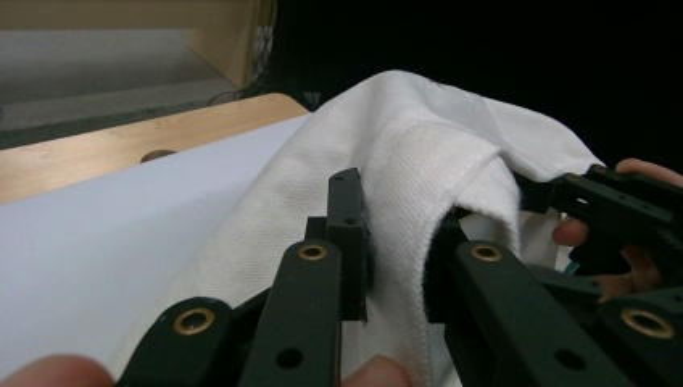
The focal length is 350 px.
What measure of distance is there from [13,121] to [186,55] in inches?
37.47

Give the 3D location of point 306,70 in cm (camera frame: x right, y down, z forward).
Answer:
(-14.3, -50.9, 144.0)

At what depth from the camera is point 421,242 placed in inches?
3.12

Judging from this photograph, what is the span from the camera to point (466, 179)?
0.274 ft

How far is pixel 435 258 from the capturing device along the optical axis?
81 millimetres

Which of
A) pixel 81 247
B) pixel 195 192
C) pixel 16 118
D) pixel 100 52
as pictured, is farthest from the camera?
pixel 100 52

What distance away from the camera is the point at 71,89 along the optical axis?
1.498 meters

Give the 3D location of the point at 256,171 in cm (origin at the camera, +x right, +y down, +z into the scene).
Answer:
(-9.4, -2.5, 39.1)

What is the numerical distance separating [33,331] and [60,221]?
94mm

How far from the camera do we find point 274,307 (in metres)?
0.056

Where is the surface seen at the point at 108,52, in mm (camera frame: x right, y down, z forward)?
(-1207, -732, 1798)

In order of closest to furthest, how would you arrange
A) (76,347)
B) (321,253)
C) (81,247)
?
(321,253) < (76,347) < (81,247)

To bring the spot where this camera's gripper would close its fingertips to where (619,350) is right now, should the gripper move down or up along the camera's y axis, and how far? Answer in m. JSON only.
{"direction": "down", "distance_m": 0.022}

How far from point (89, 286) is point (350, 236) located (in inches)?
10.27

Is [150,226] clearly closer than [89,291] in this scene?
No

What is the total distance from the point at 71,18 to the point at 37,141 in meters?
0.447

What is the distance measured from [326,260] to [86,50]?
223.5cm

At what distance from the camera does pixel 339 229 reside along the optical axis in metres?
0.079

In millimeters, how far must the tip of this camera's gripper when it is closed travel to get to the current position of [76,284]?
254

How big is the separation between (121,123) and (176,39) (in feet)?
3.081

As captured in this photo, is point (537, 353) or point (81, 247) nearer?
point (537, 353)

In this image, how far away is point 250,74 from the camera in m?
1.824

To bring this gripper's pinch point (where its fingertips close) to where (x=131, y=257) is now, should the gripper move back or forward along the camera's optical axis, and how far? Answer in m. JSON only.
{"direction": "forward", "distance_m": 0.166}

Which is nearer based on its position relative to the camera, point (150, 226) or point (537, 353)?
point (537, 353)

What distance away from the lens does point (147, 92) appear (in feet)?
5.367

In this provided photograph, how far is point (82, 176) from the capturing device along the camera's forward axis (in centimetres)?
34.7

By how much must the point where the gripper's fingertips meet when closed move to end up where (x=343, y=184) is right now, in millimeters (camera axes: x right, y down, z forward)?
(-9, -4, -12)
